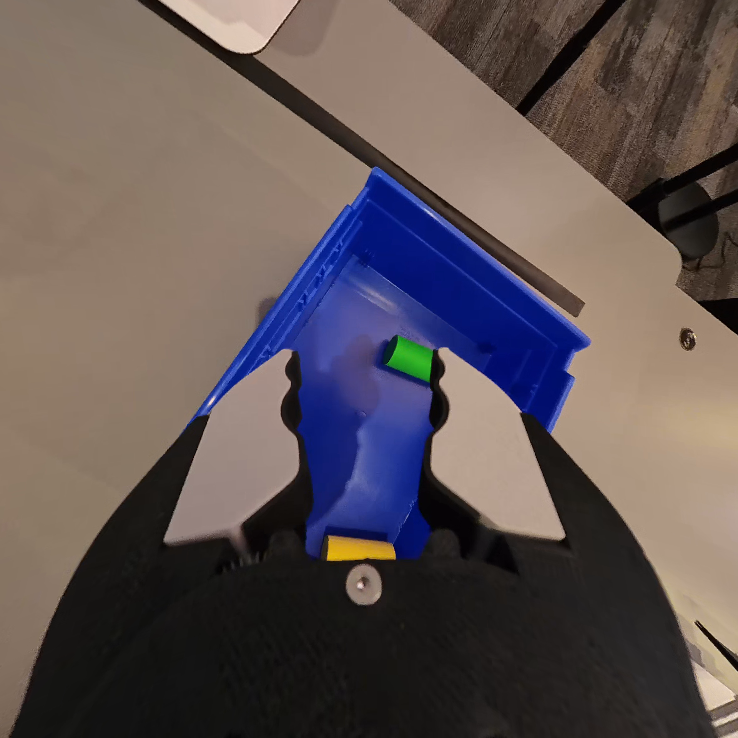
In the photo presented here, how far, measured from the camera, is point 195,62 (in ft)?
0.92

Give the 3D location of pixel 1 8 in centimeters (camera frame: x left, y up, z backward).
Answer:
(29.1, 28.6, -24.5)

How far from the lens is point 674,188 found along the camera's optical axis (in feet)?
1.90

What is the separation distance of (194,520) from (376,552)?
0.801 ft

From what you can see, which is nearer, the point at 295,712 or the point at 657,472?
the point at 295,712

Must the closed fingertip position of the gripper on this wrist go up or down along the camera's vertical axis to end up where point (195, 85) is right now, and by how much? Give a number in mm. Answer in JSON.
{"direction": "up", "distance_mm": 249}

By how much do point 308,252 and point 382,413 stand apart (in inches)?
6.74

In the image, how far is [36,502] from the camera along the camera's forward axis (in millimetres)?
234

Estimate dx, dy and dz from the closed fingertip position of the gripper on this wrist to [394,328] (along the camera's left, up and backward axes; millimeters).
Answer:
(-27, 35, -167)

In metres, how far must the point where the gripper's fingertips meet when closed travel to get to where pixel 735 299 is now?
1.04

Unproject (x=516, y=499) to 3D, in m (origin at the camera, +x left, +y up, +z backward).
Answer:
(-0.032, -0.029, -0.068)

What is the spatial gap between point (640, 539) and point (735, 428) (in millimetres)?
248

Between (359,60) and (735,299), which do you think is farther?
(735,299)

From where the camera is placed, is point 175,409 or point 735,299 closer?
point 175,409

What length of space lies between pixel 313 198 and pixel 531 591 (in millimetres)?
332

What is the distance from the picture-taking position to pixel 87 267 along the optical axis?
25.0 cm

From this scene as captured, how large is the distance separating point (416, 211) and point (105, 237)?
25.3 centimetres

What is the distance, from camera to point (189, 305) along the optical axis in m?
0.27

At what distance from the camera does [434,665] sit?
4.2 centimetres

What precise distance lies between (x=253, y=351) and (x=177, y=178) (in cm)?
20.4

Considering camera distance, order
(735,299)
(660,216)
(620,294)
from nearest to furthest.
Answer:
(620,294) → (735,299) → (660,216)

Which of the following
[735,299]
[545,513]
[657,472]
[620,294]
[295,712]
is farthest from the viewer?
[735,299]

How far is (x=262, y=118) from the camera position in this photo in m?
0.29

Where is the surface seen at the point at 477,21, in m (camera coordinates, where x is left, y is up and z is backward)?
(-0.438, 1.403, -1.249)

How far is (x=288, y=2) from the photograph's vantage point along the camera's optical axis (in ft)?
0.99

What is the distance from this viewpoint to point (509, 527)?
63 millimetres

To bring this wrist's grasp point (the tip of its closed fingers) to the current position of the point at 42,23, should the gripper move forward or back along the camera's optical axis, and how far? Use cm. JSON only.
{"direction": "forward", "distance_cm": 10.6}
